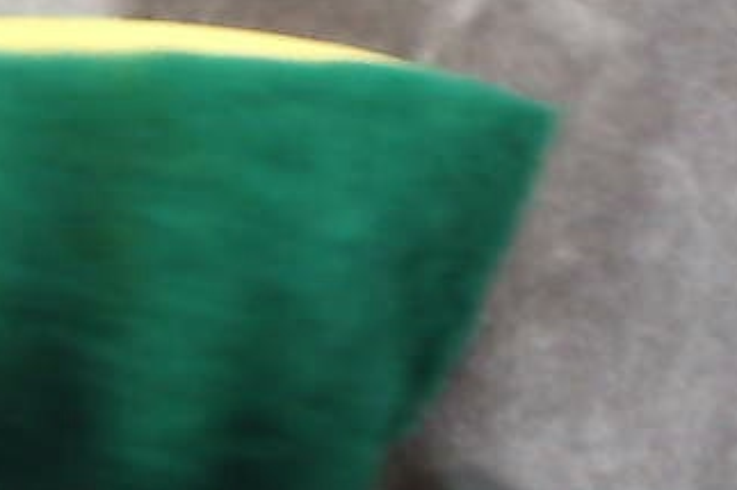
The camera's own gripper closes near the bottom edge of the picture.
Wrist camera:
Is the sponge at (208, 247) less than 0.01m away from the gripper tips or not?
No.

